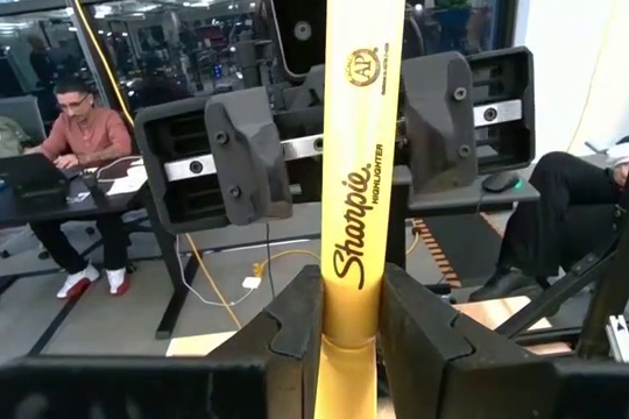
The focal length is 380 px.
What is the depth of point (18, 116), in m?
2.731
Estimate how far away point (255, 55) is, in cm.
92.8
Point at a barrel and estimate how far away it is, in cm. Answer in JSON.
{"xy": [348, 320], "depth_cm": 9.2}
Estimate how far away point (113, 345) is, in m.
1.935
